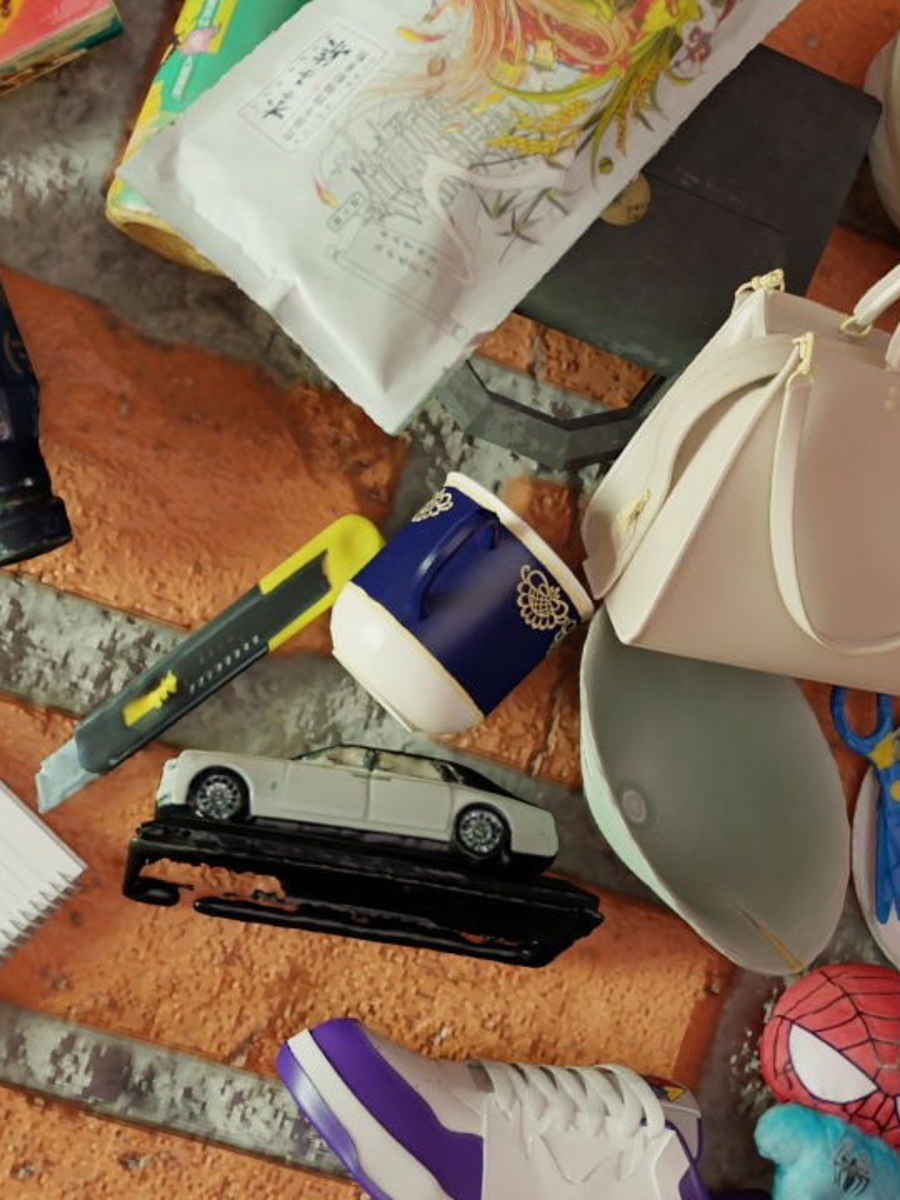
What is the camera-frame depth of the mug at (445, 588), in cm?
63.3
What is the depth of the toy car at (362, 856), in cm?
64.6
